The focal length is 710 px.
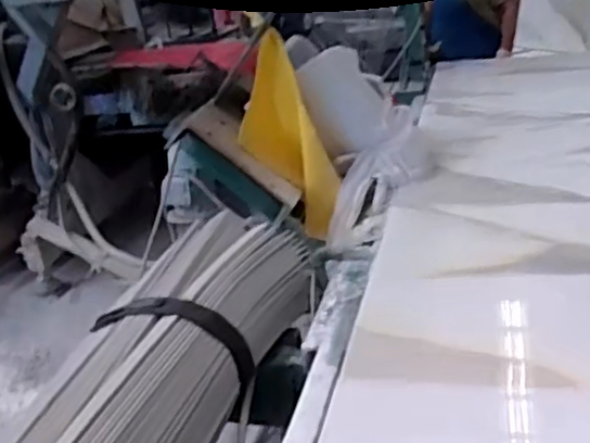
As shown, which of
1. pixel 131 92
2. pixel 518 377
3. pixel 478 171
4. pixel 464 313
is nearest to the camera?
pixel 518 377

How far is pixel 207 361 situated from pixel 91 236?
58.36 inches

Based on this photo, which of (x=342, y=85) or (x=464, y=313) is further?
(x=342, y=85)

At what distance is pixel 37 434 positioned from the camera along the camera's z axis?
95.3cm

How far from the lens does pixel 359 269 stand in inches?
51.23

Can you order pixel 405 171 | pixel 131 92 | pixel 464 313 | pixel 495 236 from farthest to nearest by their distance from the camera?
pixel 131 92
pixel 405 171
pixel 495 236
pixel 464 313

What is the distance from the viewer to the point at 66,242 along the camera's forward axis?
2389 mm

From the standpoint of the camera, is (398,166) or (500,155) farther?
(500,155)

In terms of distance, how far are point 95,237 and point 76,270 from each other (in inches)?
7.72

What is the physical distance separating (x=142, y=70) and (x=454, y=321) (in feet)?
6.024

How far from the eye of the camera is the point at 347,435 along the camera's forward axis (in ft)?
2.677

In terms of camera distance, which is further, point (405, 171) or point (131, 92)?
point (131, 92)

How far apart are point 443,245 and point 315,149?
37.7cm

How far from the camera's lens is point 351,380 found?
0.903 m

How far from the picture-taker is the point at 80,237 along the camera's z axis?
94.92 inches

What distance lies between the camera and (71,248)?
2.408 meters

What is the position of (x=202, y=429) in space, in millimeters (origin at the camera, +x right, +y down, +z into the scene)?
(-136, 304, 1040)

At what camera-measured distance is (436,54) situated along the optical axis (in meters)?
2.631

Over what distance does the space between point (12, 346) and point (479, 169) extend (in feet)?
4.933

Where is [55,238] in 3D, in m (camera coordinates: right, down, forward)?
(-0.800, 0.056, 2.391)

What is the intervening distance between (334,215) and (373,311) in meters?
0.488

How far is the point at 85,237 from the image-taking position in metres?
2.413

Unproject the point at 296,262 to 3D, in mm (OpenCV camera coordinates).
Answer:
(3, 73, 1266)
